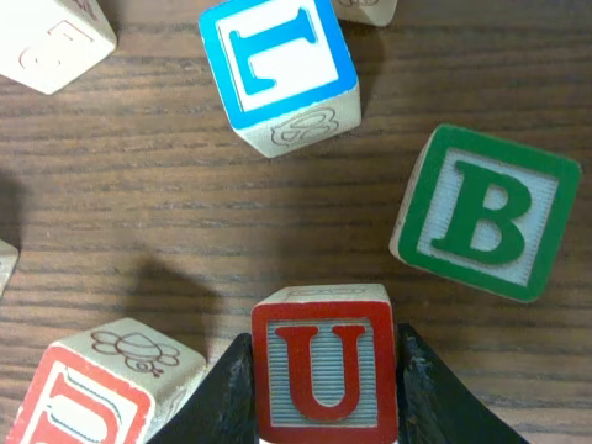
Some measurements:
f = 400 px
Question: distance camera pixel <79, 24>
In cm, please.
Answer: approximately 11.4 cm

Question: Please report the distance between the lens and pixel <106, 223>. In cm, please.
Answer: approximately 12.8 cm

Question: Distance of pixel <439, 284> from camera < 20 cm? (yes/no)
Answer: yes

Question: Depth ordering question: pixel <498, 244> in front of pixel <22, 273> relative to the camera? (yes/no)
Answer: yes

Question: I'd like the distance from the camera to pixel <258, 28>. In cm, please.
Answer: approximately 9.0 cm

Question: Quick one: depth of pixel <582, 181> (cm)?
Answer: approximately 10.3 cm

